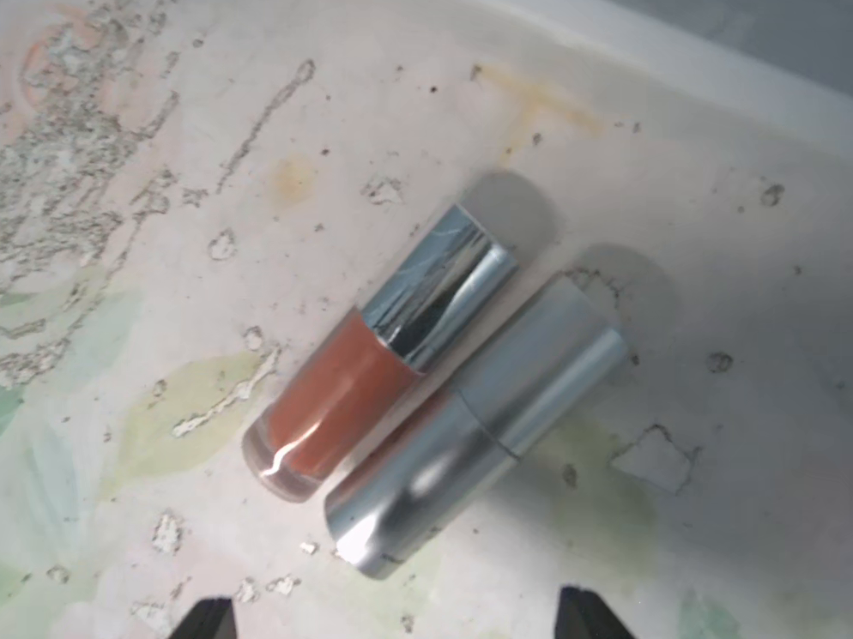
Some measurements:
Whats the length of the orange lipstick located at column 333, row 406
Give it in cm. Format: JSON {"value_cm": 7.4}
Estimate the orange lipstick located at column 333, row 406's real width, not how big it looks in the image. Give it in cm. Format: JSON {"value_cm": 2.2}
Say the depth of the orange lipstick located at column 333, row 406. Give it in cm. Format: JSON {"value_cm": 12.8}
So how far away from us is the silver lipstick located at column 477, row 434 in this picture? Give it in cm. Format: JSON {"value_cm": 12.2}
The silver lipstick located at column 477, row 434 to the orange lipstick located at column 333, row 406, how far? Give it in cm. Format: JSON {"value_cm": 3.2}
